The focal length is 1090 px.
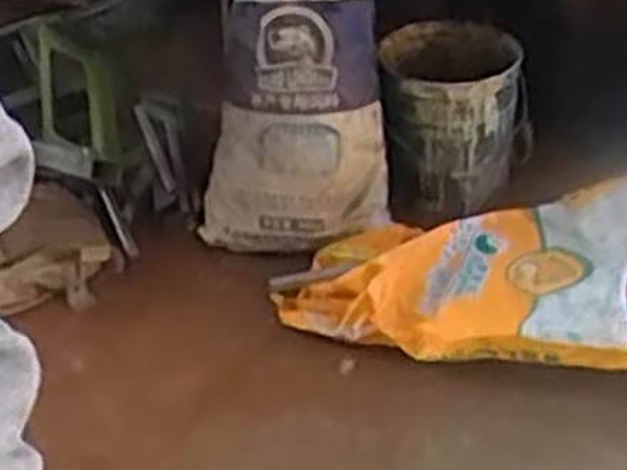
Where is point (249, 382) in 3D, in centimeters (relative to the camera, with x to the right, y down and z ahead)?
(-10.8, 25.0, 184.9)

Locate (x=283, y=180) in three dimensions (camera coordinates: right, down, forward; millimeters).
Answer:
(-58, -106, 2114)

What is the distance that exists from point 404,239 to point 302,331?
261 millimetres

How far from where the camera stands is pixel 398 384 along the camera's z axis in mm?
1924

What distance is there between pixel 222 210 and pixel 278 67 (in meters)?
0.323

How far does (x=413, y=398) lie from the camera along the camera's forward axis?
6.178ft

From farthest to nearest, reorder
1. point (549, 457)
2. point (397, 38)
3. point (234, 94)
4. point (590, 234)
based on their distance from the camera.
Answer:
1. point (397, 38)
2. point (234, 94)
3. point (590, 234)
4. point (549, 457)

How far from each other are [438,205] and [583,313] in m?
0.556

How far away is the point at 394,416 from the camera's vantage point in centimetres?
185.7

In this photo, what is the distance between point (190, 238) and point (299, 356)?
0.429m

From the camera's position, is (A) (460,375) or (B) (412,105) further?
(B) (412,105)

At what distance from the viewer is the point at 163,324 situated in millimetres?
2008

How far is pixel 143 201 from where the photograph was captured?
91.56 inches

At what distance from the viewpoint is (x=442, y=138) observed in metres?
2.229

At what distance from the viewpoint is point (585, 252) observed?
190.3 cm

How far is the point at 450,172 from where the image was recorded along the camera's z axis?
2293 millimetres

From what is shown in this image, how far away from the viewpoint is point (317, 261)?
212.2 centimetres

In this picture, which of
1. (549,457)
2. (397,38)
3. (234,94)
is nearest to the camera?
(549,457)

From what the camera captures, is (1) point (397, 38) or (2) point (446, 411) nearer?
(2) point (446, 411)

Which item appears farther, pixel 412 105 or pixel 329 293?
pixel 412 105

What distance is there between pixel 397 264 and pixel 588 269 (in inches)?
12.87

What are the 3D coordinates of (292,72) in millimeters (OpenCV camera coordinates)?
(-40, -304, 2046)

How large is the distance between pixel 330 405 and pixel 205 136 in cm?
92.8
